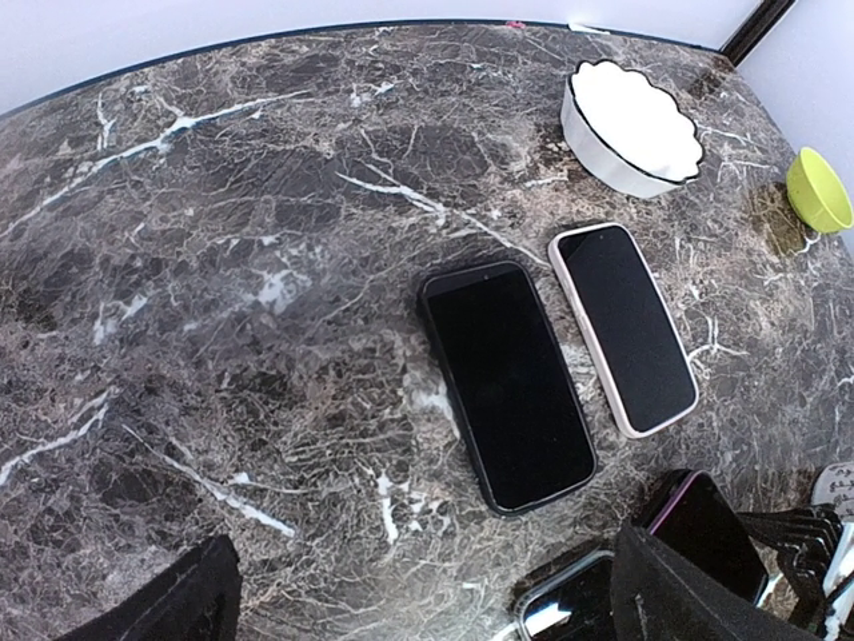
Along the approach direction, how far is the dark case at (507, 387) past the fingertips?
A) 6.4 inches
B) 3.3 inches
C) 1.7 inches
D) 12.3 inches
A) 6.4 inches
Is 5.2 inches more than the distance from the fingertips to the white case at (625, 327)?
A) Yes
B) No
B) No
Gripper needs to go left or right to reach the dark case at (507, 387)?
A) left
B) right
B) right
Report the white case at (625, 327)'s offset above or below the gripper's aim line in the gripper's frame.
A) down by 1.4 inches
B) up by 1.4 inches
A) down by 1.4 inches
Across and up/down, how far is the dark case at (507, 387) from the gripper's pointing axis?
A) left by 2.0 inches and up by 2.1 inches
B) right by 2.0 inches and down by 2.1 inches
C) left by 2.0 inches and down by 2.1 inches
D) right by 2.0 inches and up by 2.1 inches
B) right by 2.0 inches and down by 2.1 inches
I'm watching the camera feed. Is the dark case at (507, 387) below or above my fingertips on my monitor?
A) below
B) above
B) above
